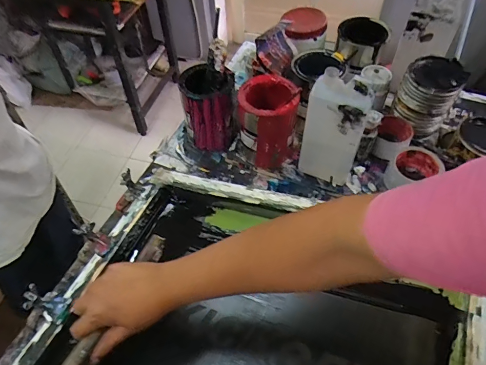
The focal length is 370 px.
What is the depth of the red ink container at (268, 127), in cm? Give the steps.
Endpoints: (275, 74), (257, 167)
Physical span ≈ 18.3 cm
Span in the image = √((275 - 257)² + (167 - 74)²) = 95 px
Distance = focal length × physical span / span in the image = 370 × 18.3 / 95 = 71.3 cm
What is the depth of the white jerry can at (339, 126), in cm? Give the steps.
Endpoints: (337, 68), (303, 173)
Physical span ≈ 18.7 cm
Span in the image = √((337 - 303)² + (173 - 68)²) = 110 px
Distance = focal length × physical span / span in the image = 370 × 18.7 / 110 = 62.9 cm
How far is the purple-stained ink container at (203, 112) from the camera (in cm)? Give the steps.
Endpoints: (203, 63), (221, 151)
Physical span ≈ 18.6 cm
Span in the image = √((221 - 203)² + (151 - 63)²) = 90 px
Distance = focal length × physical span / span in the image = 370 × 18.6 / 90 = 76.5 cm
